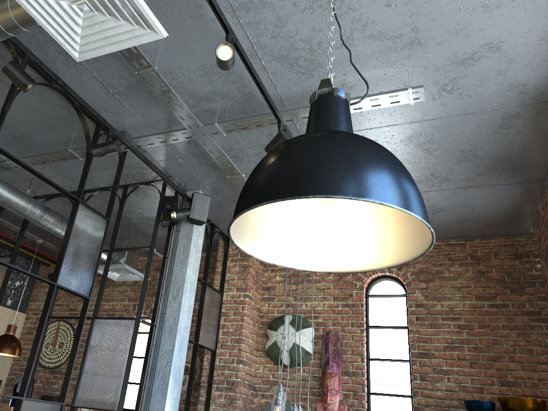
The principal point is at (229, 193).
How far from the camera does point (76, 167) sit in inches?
166

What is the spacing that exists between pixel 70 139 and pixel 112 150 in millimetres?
777

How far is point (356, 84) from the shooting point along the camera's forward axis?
112 inches

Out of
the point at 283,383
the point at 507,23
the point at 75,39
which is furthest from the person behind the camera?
the point at 283,383

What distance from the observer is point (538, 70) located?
2.58 meters

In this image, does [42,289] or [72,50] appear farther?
[42,289]

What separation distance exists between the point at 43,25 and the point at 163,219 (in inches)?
90.9

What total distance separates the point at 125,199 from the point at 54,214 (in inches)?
30.9

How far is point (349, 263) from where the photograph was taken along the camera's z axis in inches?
57.4

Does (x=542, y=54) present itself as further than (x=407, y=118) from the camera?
No

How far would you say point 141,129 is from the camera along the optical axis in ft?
11.6

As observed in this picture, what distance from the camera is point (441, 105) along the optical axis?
2917 mm

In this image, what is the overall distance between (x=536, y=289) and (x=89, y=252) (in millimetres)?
3824

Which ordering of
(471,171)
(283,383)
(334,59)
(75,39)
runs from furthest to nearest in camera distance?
(283,383)
(471,171)
(334,59)
(75,39)

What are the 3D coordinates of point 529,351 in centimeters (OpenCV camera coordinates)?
(254, 134, 399)

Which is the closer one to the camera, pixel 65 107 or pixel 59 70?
pixel 59 70

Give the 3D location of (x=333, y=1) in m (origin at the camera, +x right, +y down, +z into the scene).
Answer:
(0.37, -0.68, 1.66)

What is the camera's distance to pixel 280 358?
475 centimetres

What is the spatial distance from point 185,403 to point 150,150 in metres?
2.30

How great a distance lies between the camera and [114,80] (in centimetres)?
305

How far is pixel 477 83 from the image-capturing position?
107 inches

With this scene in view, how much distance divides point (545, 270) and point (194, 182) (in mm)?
3096

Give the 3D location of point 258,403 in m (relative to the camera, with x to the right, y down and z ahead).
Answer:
(0.30, 2.11, 4.74)
